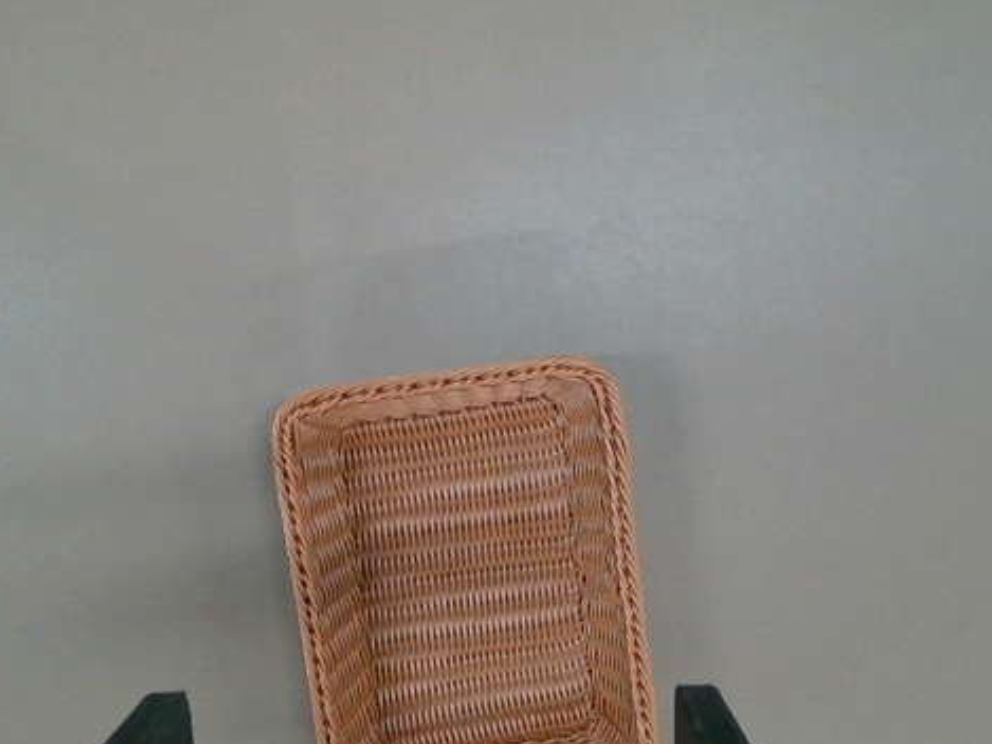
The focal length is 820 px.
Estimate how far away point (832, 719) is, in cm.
64.0
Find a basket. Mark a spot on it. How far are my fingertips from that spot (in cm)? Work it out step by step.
Where the fingertips would meet: pixel (435, 702), depth ≈ 16.4 cm
Basket: pixel (457, 518), depth ≈ 62.2 cm
Forward = object depth - fingertip depth = 62.2 - 16.4 = 45.8 cm
Right of the fingertips ≈ -1.3 cm
Down from the fingertips ≈ 2.7 cm
Total distance = √(forward² + right² + down²) = √(45.8² + (-1.3)² + 2.7²) = 45.9 cm
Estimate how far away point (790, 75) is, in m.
0.59
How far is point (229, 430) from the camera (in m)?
0.62
